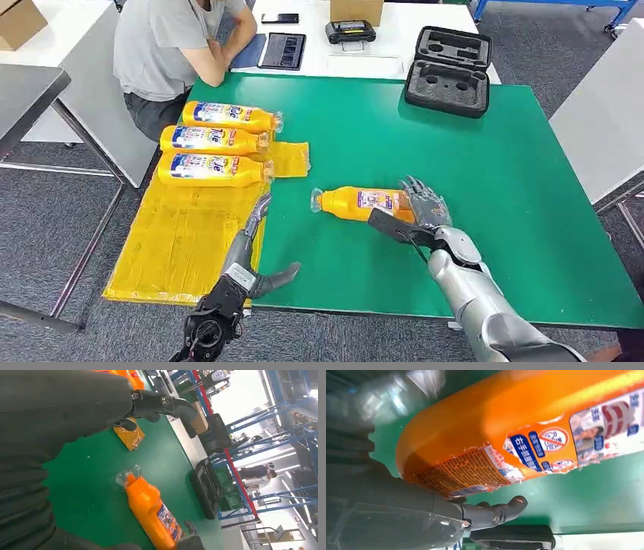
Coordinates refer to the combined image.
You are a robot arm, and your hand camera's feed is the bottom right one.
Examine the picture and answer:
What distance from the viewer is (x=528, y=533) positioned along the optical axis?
46.7 cm

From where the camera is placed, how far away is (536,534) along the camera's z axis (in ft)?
1.513

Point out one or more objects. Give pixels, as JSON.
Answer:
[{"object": "bottle", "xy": [513, 426]}]

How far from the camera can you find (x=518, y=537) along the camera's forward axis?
1.541ft

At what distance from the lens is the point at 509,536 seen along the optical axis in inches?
18.83

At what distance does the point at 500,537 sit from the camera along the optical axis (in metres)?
0.485

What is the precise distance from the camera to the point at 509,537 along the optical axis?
477 mm

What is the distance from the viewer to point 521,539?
46.5cm
